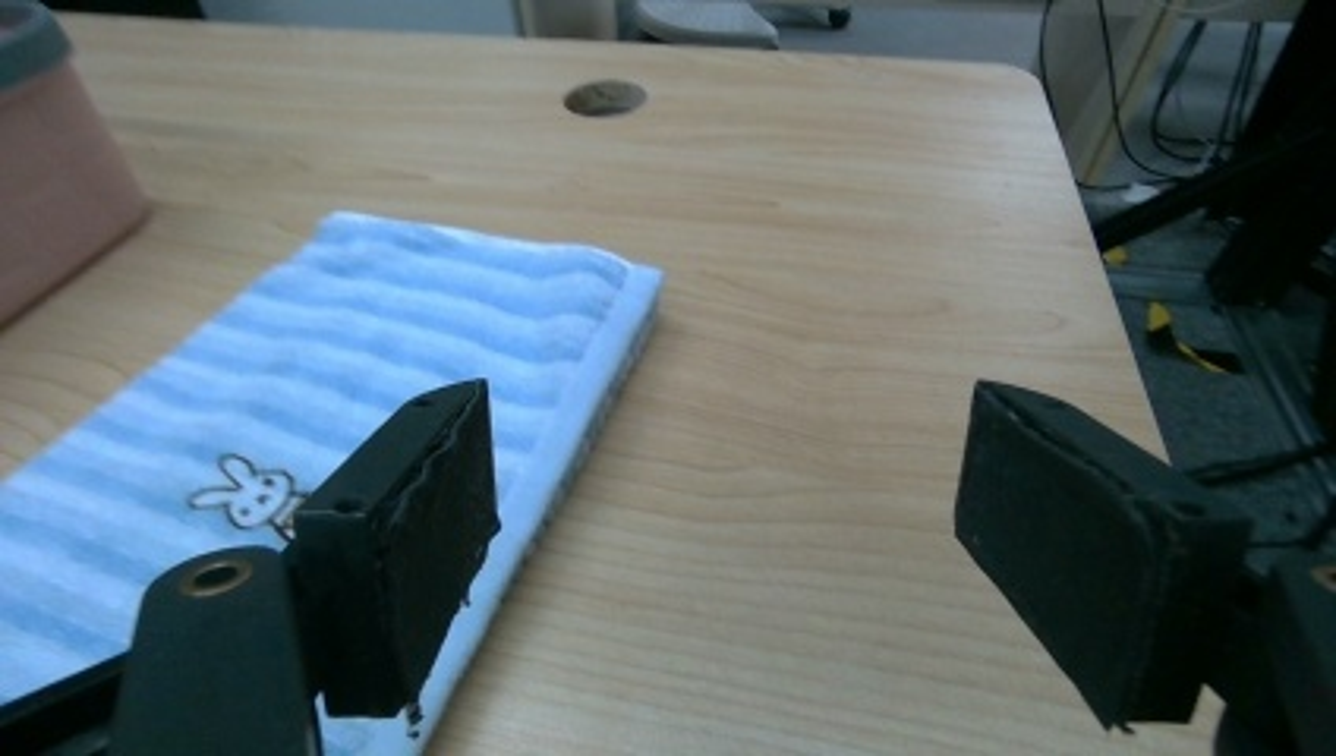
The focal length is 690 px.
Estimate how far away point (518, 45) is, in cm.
46.4
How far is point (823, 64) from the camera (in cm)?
42.6
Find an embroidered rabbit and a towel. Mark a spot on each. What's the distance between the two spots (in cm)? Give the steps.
Embroidered rabbit: at (263, 499), depth ≈ 19.5 cm
Towel: at (404, 307), depth ≈ 25.1 cm
Gap across the image ≈ 6.4 cm
Depth gap = 25.1 - 19.5 = 5.6 cm
Distance = sqrt(gap across the image^2 + depth gap^2) = sqrt(6.4^2 + 5.6^2) = 8.5 cm
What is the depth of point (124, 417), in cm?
22.2
